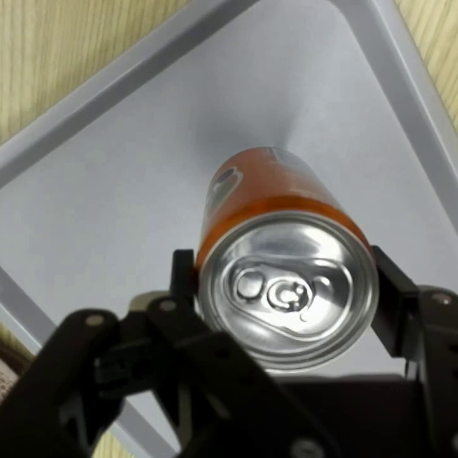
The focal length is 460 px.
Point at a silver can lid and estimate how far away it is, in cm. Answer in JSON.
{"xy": [287, 280], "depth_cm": 14.5}
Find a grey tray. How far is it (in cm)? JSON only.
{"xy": [292, 75], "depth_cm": 26.3}
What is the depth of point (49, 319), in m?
0.334
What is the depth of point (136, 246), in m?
0.310
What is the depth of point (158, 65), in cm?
25.9
